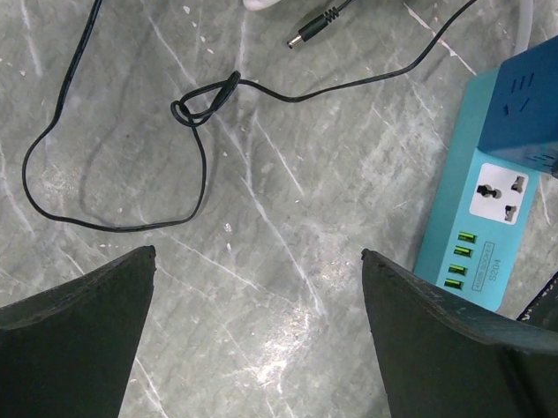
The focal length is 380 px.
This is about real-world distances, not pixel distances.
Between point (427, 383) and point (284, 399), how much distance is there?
0.215 m

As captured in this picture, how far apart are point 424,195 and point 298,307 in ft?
0.391

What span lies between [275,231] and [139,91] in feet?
0.420

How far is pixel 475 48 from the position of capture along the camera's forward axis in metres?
0.266

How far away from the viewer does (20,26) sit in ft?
0.771

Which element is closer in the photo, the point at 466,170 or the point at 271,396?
the point at 466,170

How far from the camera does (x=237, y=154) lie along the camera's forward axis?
0.256m

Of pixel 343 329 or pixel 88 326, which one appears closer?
pixel 88 326

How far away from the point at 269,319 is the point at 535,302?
20.1cm

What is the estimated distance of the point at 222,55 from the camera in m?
0.249

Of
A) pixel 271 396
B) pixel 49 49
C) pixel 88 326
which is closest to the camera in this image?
pixel 88 326

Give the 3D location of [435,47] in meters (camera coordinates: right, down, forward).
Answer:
(0.108, -0.111, 0.263)

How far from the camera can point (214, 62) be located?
0.249 metres

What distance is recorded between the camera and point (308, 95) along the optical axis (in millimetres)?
250

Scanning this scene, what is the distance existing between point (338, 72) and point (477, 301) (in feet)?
0.580

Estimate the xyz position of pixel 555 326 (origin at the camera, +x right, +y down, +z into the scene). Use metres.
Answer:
(0.210, 0.089, 0.289)

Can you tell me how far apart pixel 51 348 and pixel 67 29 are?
230 millimetres

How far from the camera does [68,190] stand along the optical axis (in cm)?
24.6

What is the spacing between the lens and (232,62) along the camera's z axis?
25.0 centimetres

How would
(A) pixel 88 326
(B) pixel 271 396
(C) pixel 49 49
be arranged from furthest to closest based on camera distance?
(B) pixel 271 396 > (C) pixel 49 49 > (A) pixel 88 326

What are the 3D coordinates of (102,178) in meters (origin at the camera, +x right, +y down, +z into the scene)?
(-0.116, -0.020, 0.248)

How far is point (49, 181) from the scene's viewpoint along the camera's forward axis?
0.802 ft

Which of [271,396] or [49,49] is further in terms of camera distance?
[271,396]
